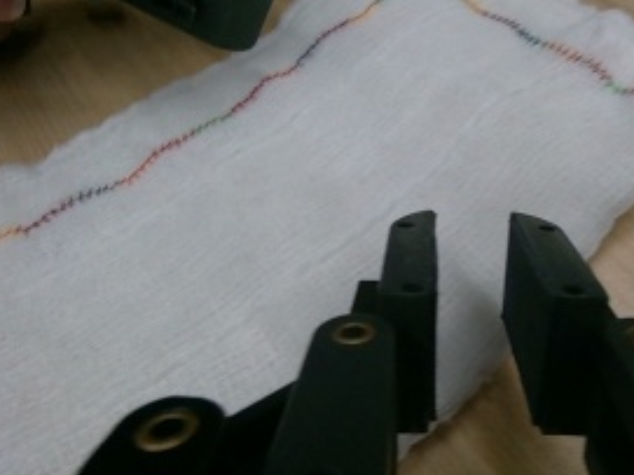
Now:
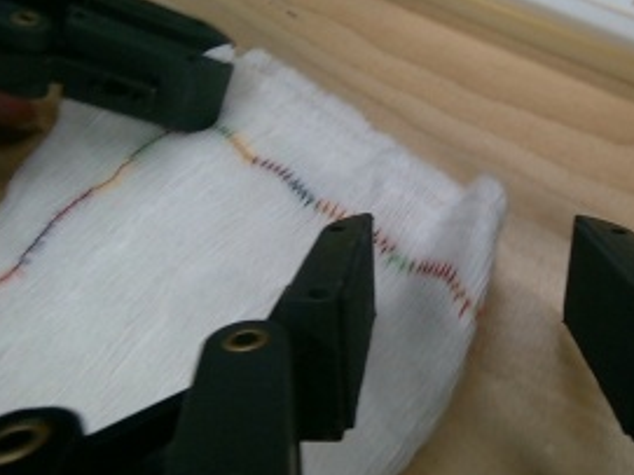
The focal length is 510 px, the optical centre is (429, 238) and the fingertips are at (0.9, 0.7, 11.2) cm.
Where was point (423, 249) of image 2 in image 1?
out of view
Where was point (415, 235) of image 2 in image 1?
[629, 69]
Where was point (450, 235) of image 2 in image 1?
out of view
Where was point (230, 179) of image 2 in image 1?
[466, 22]
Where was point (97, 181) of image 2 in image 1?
[352, 14]
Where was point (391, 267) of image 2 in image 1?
[609, 89]
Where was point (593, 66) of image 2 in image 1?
out of view
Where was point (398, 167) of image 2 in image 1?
[617, 20]
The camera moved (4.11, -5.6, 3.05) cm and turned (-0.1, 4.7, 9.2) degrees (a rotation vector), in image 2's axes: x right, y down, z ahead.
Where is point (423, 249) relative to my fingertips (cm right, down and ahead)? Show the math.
Same point in image 1: out of view, so can't triangulate
Depth ≈ 11.7 cm
Right of the camera = (x - centre x) * depth / focal length = (423 - 429) * 11.7 / 510 = -0.1 cm
Down from the camera = (y - centre y) * depth / focal length = (249 - 238) * 11.7 / 510 = 0.3 cm
Offset = (right, down, depth) - fingertips = (-0.1, 0.3, 11.7) - (0.9, 0.7, 11.2) = (-1.0, -0.4, 0.5) cm
Between the fingers? maybe
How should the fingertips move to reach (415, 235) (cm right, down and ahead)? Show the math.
Same point in image 1: (629, 69)
Lens distortion: small
Without the rotation = (629, 69) rotated by (0.1, -4.7, -9.2) degrees = (554, 47)
Shift in y = 47 - 235 = -188 px
Pixels from centre = 47 - 238 = -191 px
Depth = (focal length * move down - pixels from centre * move ahead) / shift = (510 * (-5.6) - (-191) * 3.05) / (-188) = (-2856 - (-582.55)) / (-188) = -2273.45 / (-188) = 12.1 cm
Right of the camera = (x - centre x) * depth / focal length = (415 - 429) * 12.1 / 510 = -0.3 cm
Down from the camera = (y - centre y) * depth / focal length = (235 - 238) * 12.1 / 510 = -0.1 cm
Offset = (right, down, depth) - fingertips = (-0.3, -0.1, 12.1) - (0.9, 0.7, 11.2) = (-1.2, -0.8, 0.9) cm
Between the fingers? maybe
